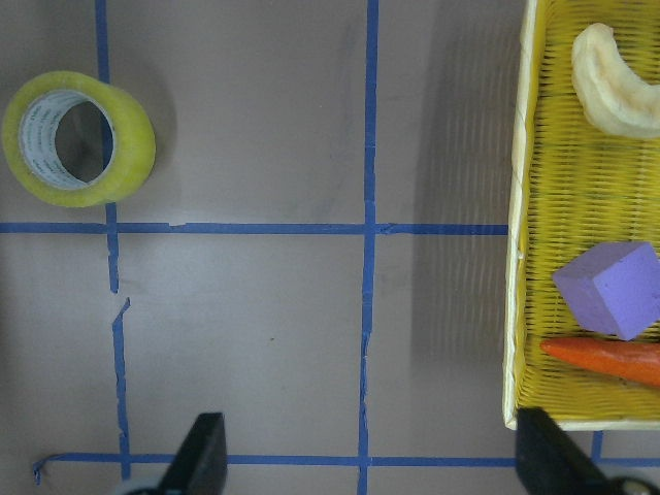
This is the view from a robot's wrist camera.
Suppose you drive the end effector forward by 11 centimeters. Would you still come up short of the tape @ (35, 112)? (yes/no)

yes

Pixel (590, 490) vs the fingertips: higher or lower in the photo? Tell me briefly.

In the photo, pixel (590, 490) appears lower than the fingertips.

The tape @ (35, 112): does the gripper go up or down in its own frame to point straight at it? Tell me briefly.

Move up.

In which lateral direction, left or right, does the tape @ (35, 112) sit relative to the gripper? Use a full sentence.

The lateral correction needed for the tape @ (35, 112) is to the left.

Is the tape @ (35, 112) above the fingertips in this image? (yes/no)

Yes.

